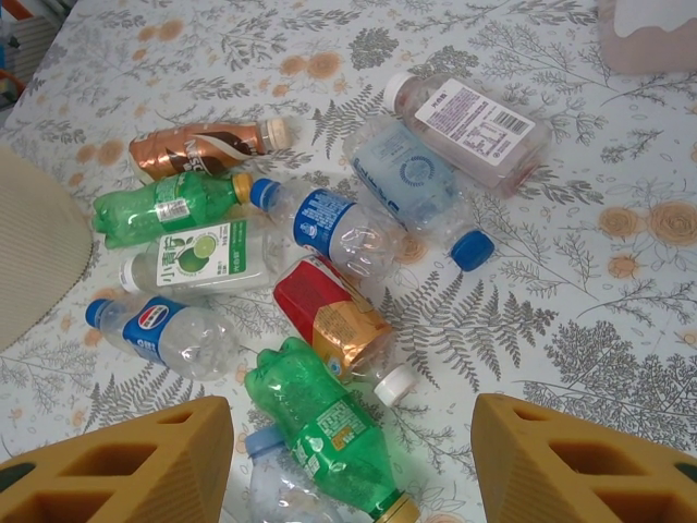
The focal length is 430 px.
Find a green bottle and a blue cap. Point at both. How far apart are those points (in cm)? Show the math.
Green bottle: pixel (334, 440), depth ≈ 29.1 cm
Blue cap: pixel (473, 250), depth ≈ 33.5 cm
Gap across the image ≈ 16.9 cm
Depth gap = 33.5 - 29.1 = 4.4 cm
Distance = √(gap across the image² + depth gap²) = √(16.9² + 4.4²) = 17.5 cm
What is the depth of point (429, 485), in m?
0.32
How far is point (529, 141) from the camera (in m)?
0.35
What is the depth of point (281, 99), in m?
0.50
